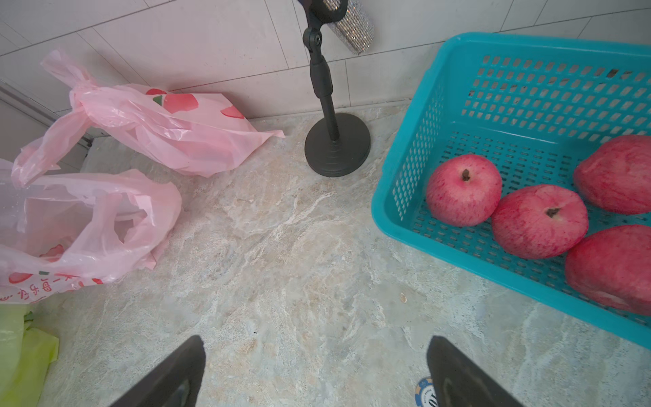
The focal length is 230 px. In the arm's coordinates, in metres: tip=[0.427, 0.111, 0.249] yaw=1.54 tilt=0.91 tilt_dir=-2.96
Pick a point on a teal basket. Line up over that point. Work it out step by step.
Teal basket: at (525, 102)
Going straight down, the gripper lands at: (363, 327)
Gap right in the image ≈ 0.231 m
Gap up in the image ≈ 0.251 m
Image right, in the arm's axes = (cos(yaw), sin(yaw)) = (cos(1.54), sin(1.54)) = (0.031, 1.000)
Image up, in the arm's axes = (-sin(yaw), cos(yaw)) = (-1.000, 0.031)
Move = gap right × image right + gap up × image up = 0.231 × (0.031, 1.000) + 0.251 × (-1.000, 0.031) = (-0.244, 0.239) m
Target = tip + move = (0.427, 0.111) + (-0.244, 0.239) = (0.183, 0.350) m
Length of the move = √((-0.244)² + 0.239²) = 0.342 m
Already lined up (within 0.02 m)? 0.342 ≥ 0.02, so no
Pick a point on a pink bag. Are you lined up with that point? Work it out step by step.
Pink bag: at (191, 132)
Going straight down, the gripper lands at: (363, 327)
Gap right in the image ≈ -0.226 m
Gap up in the image ≈ 0.247 m
Image right, in the arm's axes = (cos(yaw), sin(yaw)) = (cos(1.54), sin(1.54)) = (0.031, 1.000)
Image up, in the arm's axes = (-sin(yaw), cos(yaw)) = (-1.000, 0.031)
Move = gap right × image right + gap up × image up = -0.226 × (0.031, 1.000) + 0.247 × (-1.000, 0.031) = (-0.254, -0.218) m
Target = tip + move = (0.427, 0.111) + (-0.254, -0.218) = (0.173, -0.107) m
Length of the move = √((-0.254)² + (-0.218)²) = 0.335 m
Lined up (within 0.02 m)? 0.335 ≥ 0.02, so no
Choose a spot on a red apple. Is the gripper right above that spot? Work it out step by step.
Red apple: at (464, 187)
Going straight down, the gripper lands at: (363, 327)
Gap right in the image ≈ 0.128 m
Gap up in the image ≈ 0.136 m
Image right, in the arm's axes = (cos(yaw), sin(yaw)) = (cos(1.54), sin(1.54)) = (0.031, 1.000)
Image up, in the arm's axes = (-sin(yaw), cos(yaw)) = (-1.000, 0.031)
Move = gap right × image right + gap up × image up = 0.128 × (0.031, 1.000) + 0.136 × (-1.000, 0.031) = (-0.132, 0.132) m
Target = tip + move = (0.427, 0.111) + (-0.132, 0.132) = (0.295, 0.243) m
Length of the move = √((-0.132)² + 0.132²) = 0.187 m
Lined up (within 0.02 m)? 0.187 ≥ 0.02, so no
